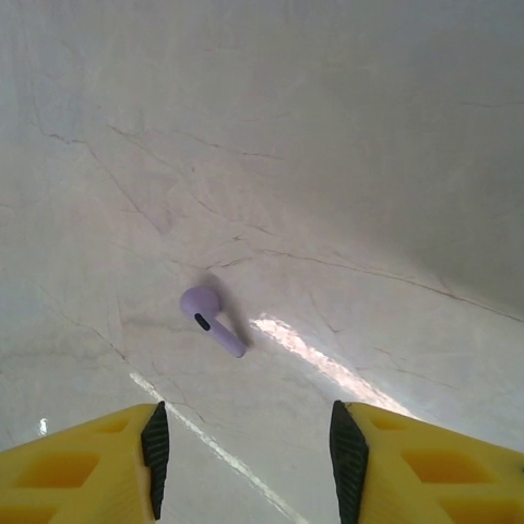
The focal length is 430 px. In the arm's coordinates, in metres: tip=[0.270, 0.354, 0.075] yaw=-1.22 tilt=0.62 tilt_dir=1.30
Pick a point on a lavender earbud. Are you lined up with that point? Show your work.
Lavender earbud: pixel (199, 302)
Going straight down, the gripper lands at: (341, 346)
Error right in the image ≈ -0.052 m
Error up in the image ≈ 0.013 m
Image right, in the arm's axes = (cos(yaw), sin(yaw)) = (cos(-1.22), sin(-1.22)) = (0.344, -0.939)
Image up, in the arm's axes = (-sin(yaw), cos(yaw)) = (0.939, 0.344)
Move = error right * image right + error up * image up = -0.052 * (0.344, -0.939) + 0.013 * (0.939, 0.344) = (-0.006, 0.053) m
New position = tip + move = (0.270, 0.354) + (-0.006, 0.053) = (0.264, 0.407) m
Distance to move = sqrt((-0.006)^2 + 0.053^2) = 0.053 m
Lined up (within 0.02 m)? 0.053 >= 0.02, so no
